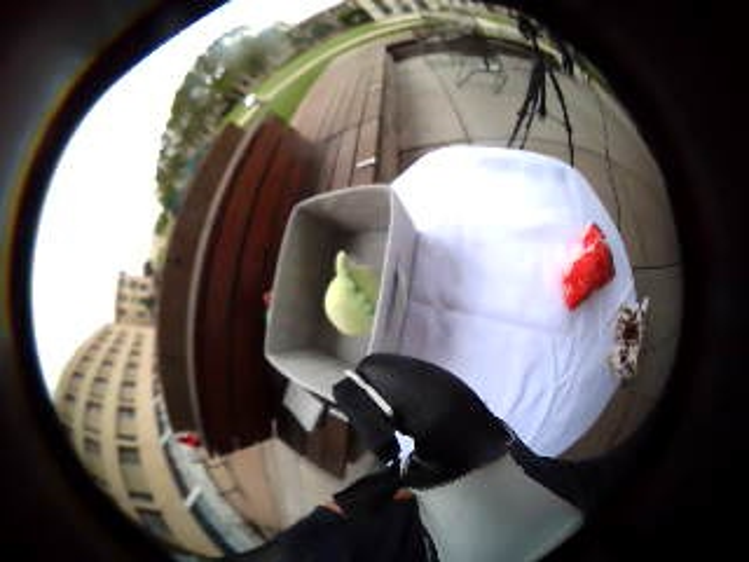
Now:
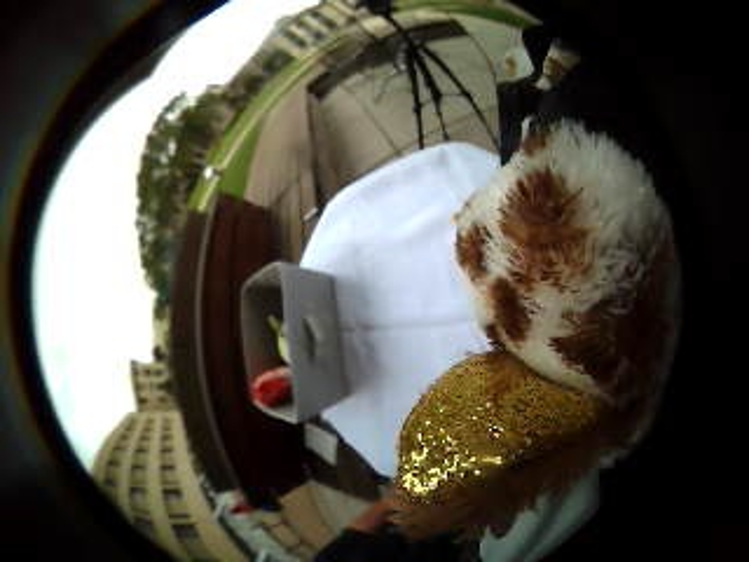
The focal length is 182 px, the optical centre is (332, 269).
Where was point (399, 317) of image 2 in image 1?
[490, 305]
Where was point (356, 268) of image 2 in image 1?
[456, 236]
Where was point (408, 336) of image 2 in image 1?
[492, 327]
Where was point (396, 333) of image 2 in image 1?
[483, 321]
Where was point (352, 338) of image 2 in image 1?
[425, 312]
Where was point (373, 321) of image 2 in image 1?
[459, 301]
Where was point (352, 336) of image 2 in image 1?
[426, 309]
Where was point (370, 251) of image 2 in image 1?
[475, 226]
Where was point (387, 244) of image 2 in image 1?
[494, 226]
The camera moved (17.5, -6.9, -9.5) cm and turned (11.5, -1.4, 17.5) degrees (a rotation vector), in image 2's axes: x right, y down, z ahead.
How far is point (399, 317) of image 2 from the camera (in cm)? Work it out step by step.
In image 1: (490, 305)
Lens distortion: too large to triangulate
Depth: about 33.8 cm
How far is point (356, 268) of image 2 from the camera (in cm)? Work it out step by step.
In image 1: (456, 236)
Lens distortion: too large to triangulate
Depth: about 42.0 cm
